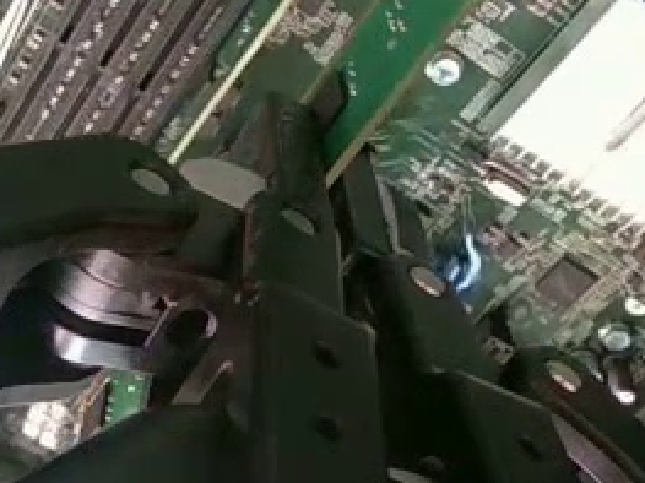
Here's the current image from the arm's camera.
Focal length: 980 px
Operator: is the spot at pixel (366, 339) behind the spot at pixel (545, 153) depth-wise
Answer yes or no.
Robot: no
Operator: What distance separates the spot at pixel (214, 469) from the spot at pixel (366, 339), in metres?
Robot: approximately 0.026 meters
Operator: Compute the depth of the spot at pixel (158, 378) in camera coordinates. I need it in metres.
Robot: approximately 0.114 meters
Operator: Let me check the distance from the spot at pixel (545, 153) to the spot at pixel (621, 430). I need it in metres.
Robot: approximately 0.106 meters
